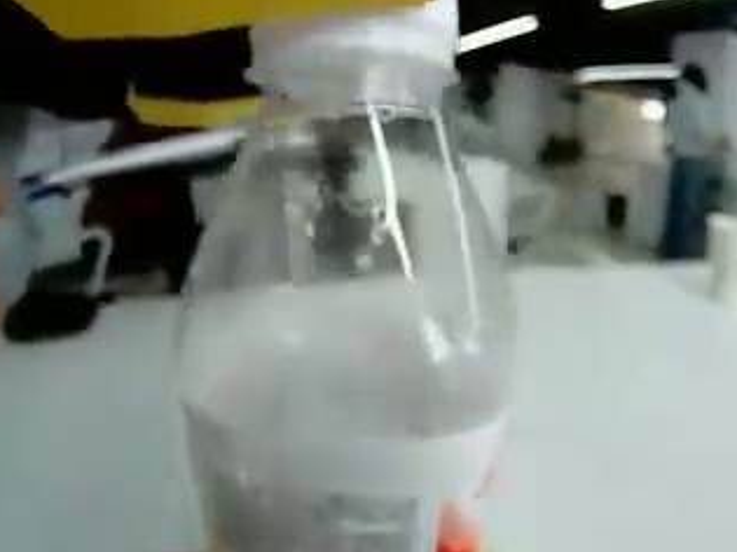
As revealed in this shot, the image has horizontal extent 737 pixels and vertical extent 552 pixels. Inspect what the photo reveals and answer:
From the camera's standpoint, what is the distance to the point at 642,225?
3589mm

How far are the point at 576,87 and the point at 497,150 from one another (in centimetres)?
105.5

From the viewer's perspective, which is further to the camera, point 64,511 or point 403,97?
point 64,511

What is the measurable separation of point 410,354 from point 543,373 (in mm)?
267

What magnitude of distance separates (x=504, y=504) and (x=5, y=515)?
233 mm

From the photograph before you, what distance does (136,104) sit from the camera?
0.080 metres

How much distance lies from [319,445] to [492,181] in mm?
1891

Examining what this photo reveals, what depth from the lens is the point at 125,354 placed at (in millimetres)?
338

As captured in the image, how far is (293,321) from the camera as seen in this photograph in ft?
0.213

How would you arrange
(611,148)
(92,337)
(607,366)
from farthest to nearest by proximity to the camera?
(611,148)
(92,337)
(607,366)

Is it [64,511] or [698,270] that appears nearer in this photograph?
[64,511]

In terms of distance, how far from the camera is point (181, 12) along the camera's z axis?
45 millimetres

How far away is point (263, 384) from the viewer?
6.4cm

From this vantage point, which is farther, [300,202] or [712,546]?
[712,546]

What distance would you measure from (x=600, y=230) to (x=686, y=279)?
419.4 cm

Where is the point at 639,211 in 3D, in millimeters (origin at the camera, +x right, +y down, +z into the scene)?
(2204, -580, 3605)

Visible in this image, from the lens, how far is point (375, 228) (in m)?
0.065

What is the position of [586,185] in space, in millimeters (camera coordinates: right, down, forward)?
(2098, -914, 4444)

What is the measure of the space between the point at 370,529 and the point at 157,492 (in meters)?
0.174

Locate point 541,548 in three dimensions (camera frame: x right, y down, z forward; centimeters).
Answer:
(7.0, 10.4, 16.5)

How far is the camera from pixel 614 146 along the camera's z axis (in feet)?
13.976

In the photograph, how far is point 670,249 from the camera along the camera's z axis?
2940 mm

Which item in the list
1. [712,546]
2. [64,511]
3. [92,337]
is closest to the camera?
[712,546]
